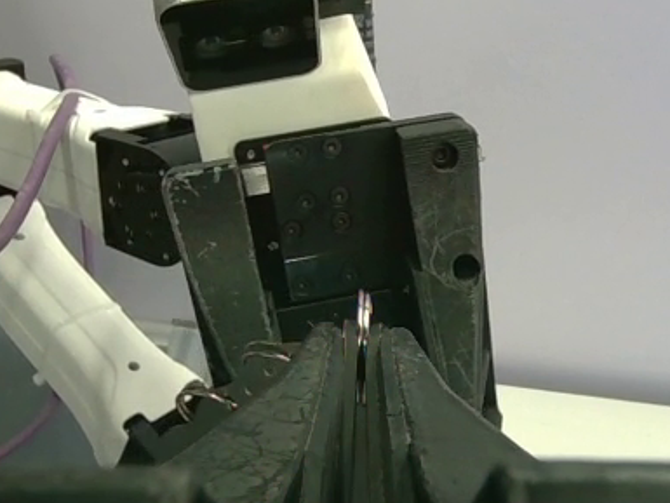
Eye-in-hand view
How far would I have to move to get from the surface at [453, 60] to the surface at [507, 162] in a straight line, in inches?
~4 inches
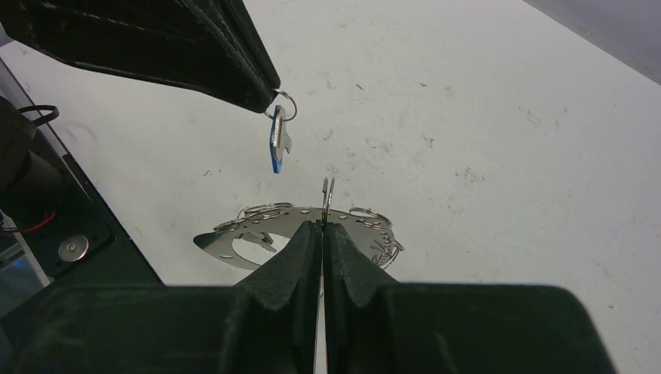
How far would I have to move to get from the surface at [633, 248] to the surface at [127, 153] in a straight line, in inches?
~24 inches
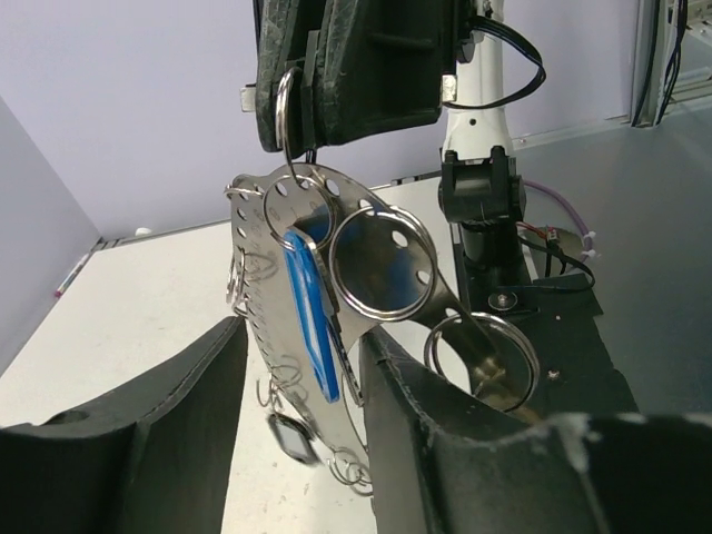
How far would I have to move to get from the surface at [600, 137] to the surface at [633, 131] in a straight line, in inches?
~2 inches
